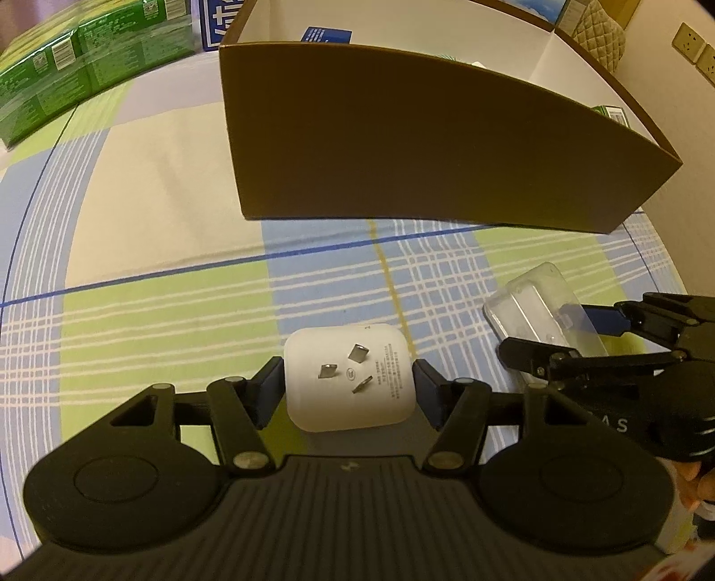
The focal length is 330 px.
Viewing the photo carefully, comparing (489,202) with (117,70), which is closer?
(489,202)

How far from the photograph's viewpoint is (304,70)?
115mm

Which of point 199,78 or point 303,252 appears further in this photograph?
point 199,78

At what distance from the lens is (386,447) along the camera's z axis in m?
0.156

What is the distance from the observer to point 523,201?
0.684 feet

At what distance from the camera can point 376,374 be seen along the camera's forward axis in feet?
0.459

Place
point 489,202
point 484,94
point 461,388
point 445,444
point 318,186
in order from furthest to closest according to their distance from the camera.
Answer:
point 489,202
point 318,186
point 484,94
point 461,388
point 445,444

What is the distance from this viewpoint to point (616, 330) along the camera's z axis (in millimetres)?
157

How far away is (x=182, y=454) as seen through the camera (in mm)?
57

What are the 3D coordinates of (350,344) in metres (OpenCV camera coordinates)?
(0.000, 0.027, 0.146)

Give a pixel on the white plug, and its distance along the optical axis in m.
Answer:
(349,380), 0.137 m

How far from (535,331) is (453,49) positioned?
0.334m

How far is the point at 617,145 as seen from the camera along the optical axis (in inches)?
5.91

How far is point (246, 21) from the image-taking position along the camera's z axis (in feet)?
0.441

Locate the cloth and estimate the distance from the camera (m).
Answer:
(156, 313), 0.169 m

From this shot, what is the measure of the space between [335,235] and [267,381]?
11.6 cm

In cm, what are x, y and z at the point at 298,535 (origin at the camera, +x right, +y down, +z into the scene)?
(-0.8, 3.9, 4.1)

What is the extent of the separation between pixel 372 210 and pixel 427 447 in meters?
0.146

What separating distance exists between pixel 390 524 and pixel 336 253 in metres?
0.171
